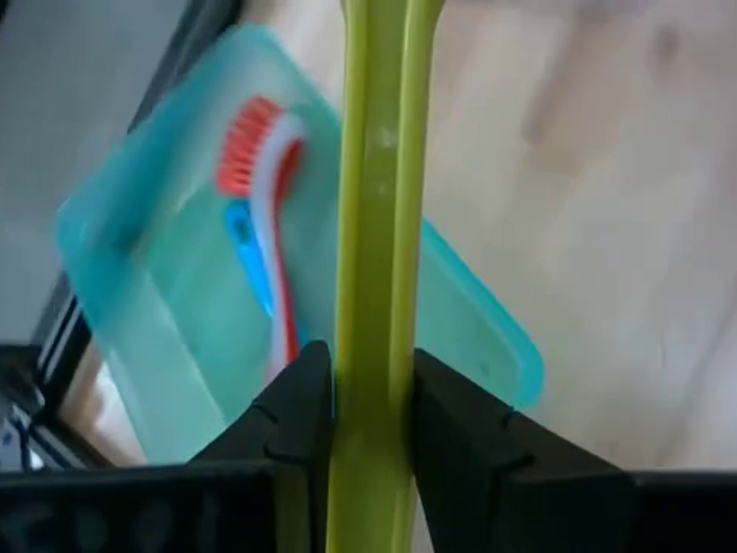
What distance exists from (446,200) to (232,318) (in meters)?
0.168

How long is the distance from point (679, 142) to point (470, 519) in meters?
0.288

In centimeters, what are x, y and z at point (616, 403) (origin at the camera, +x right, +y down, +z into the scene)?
(12.7, 6.5, 26.5)

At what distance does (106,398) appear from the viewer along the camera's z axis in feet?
1.195

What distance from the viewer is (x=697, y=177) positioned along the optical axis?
27.8 centimetres

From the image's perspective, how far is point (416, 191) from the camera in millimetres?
91

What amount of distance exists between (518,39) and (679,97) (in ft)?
0.334

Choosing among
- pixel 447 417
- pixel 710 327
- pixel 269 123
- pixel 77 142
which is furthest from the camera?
pixel 77 142

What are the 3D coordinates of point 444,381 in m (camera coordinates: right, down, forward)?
(0.013, 0.018, 0.088)

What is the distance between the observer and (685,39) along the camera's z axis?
11.70 inches

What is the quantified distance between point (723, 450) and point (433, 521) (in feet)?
0.757

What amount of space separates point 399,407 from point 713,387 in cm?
23.2

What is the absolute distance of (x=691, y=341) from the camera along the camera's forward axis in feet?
0.858

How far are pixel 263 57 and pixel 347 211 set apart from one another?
1.151 ft

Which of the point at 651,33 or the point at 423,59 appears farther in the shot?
the point at 651,33

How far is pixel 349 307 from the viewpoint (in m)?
0.091

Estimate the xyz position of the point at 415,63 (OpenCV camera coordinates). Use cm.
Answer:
(0.8, -3.8, 8.9)

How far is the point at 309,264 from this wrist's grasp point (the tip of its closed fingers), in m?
0.220

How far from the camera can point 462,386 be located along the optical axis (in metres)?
0.085

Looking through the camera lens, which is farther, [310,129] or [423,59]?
[310,129]

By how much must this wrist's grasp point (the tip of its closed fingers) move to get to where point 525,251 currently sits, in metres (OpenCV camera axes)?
(0.090, -0.035, 0.188)

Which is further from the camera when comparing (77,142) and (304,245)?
(77,142)

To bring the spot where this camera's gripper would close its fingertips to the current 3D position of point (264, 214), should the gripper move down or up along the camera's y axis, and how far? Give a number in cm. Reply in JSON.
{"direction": "up", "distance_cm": 6.1}

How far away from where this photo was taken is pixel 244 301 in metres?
0.349

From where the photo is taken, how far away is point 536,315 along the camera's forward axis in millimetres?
287

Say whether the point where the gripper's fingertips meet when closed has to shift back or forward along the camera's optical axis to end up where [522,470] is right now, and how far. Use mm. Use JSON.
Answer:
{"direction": "back", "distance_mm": 49}

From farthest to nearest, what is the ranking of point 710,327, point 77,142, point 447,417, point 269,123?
point 77,142 → point 269,123 → point 710,327 → point 447,417
